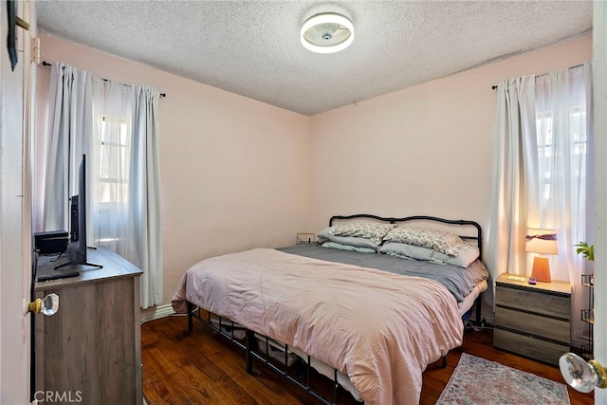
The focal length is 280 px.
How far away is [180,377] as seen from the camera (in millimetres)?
2062

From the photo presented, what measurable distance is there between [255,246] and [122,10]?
9.54 feet

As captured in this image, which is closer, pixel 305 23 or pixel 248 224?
pixel 305 23

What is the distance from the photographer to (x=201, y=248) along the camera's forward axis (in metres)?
3.46

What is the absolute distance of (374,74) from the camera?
10.4 ft

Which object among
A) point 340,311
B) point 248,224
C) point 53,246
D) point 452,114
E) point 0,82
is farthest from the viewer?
point 248,224

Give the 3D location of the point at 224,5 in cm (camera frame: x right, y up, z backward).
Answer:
(-58, 144, -204)

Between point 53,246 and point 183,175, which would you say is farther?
point 183,175

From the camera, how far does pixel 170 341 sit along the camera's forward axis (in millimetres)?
2568

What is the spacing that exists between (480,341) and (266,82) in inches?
139

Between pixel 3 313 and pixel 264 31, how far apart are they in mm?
2488

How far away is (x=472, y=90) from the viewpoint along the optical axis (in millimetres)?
3064

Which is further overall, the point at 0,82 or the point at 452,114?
the point at 452,114

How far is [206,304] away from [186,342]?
52 cm

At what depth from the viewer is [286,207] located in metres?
4.47

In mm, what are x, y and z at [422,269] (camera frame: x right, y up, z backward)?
(1042, -589, -2455)

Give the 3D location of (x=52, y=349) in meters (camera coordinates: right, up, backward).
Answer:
(-1.19, -0.70, -1.33)

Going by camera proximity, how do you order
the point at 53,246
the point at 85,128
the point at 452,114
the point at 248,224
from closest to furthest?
the point at 53,246 < the point at 85,128 < the point at 452,114 < the point at 248,224

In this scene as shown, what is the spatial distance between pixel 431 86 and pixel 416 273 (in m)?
2.31

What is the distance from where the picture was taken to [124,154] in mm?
2850

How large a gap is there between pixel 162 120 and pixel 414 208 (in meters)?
3.14

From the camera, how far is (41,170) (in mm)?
2436

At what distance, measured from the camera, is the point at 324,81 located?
11.0 ft
